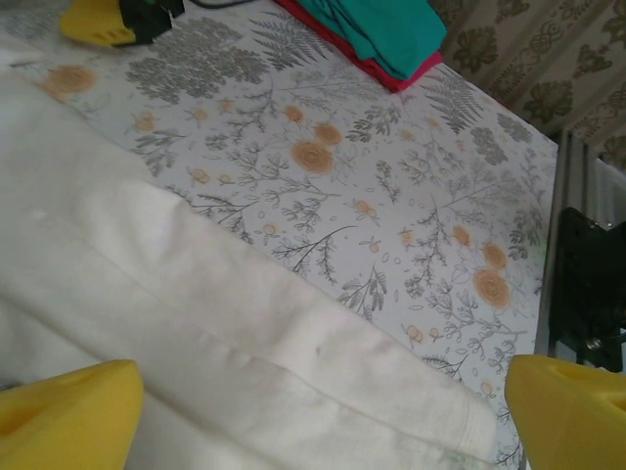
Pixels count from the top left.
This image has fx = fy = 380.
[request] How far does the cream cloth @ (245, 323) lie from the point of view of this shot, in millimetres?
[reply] 237 mm
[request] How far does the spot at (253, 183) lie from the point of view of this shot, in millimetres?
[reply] 307 mm
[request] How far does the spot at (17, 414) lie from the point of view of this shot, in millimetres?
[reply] 72 mm
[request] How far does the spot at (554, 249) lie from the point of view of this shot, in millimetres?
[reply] 412 mm
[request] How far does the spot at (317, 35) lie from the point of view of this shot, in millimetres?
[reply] 474 mm
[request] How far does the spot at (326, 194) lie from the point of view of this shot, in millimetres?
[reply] 331 mm
